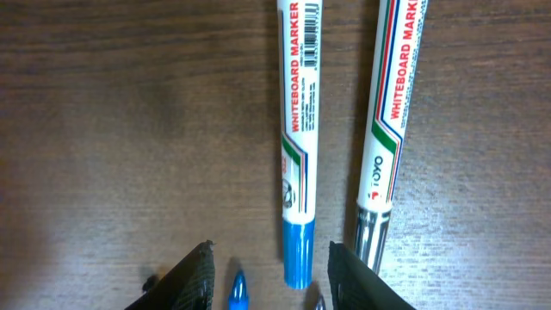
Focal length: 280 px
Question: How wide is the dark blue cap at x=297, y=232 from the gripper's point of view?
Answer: 1.4 centimeters

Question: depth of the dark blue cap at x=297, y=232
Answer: 12.7 centimeters

